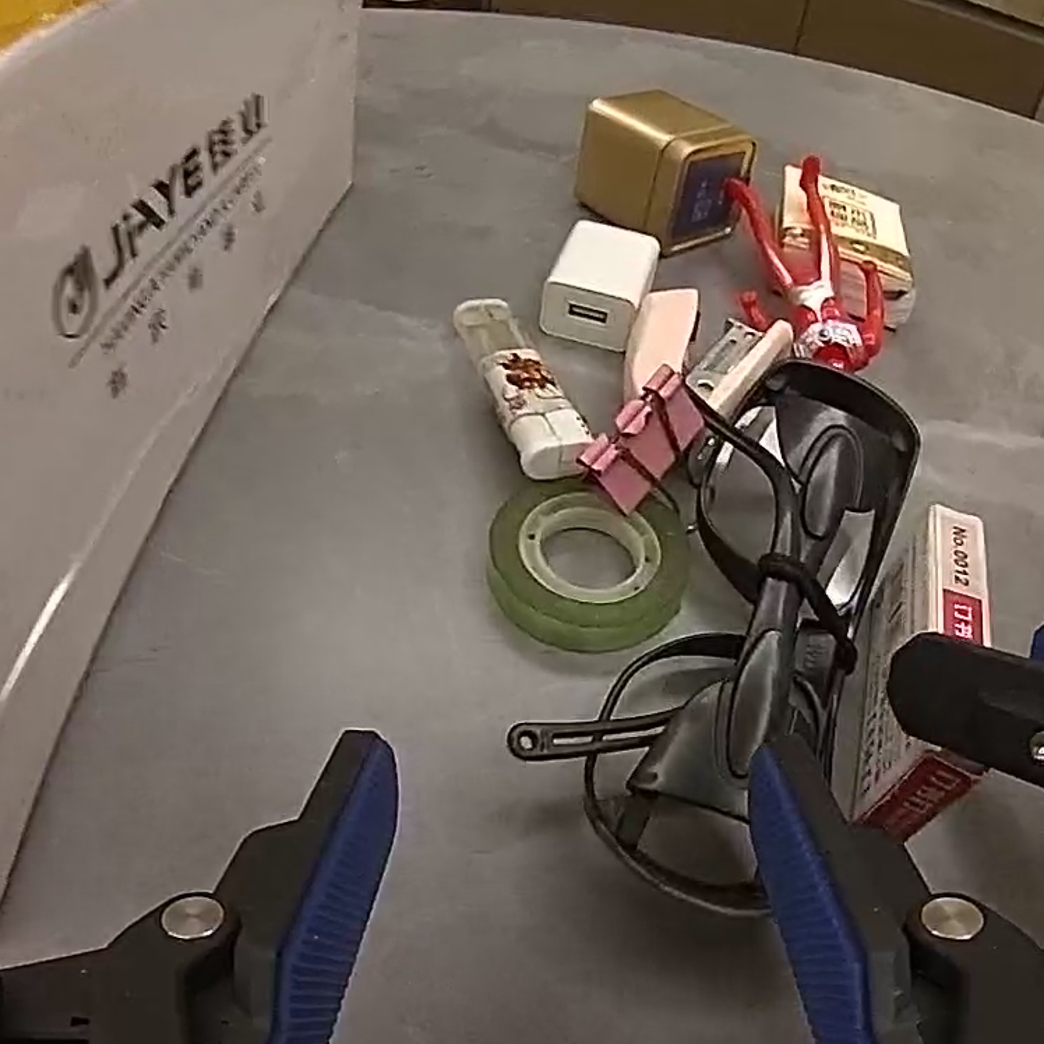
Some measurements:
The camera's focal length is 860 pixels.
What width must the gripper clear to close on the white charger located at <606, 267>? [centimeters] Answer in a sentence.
The width of the white charger located at <606, 267> is 3.0 cm.
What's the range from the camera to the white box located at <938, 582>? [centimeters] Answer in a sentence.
Seen from the camera, the white box located at <938, 582> lies at a depth of 16.7 cm.
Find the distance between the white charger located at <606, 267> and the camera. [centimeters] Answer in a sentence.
The depth of the white charger located at <606, 267> is 26.5 cm.
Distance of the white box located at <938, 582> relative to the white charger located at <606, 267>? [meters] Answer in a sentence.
A straight line from the white charger located at <606, 267> to the white box located at <938, 582> would be 0.151 m long.
